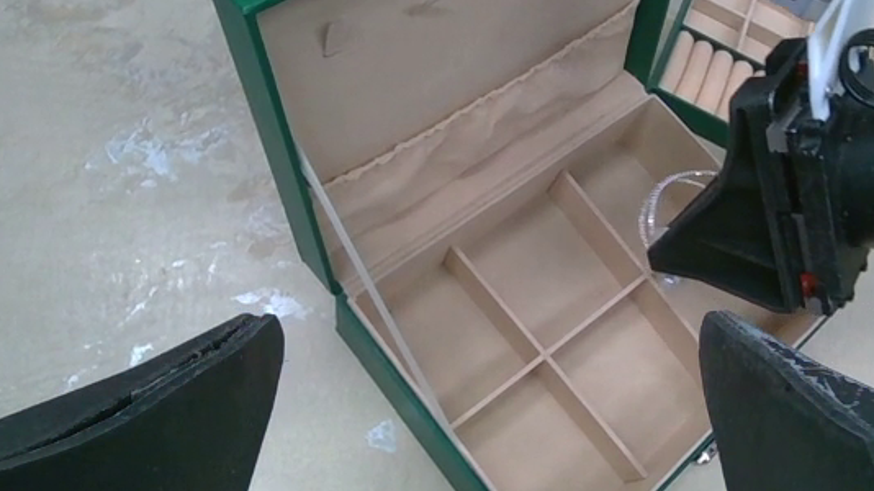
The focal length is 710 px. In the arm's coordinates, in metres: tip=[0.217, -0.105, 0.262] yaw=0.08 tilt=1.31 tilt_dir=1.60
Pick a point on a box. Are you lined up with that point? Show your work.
Box: pixel (426, 400)
Going straight down, the gripper lands at: (404, 470)
Gap right in the image ≈ 0.004 m
Gap up in the image ≈ 0.024 m
Image right, in the arm's axes = (cos(yaw), sin(yaw)) = (cos(0.08), sin(0.08)) = (0.997, 0.080)
Image up, in the arm's axes = (-sin(yaw), cos(yaw)) = (-0.080, 0.997)
Move = gap right * image right + gap up * image up = 0.004 * (0.997, 0.080) + 0.024 * (-0.080, 0.997) = (0.002, 0.024) m
New position = tip + move = (0.217, -0.105) + (0.002, 0.024) = (0.219, -0.081) m
Distance to move = sqrt(0.002^2 + 0.024^2) = 0.024 m
Lined up (within 0.02 m)? 0.024 >= 0.02, so no
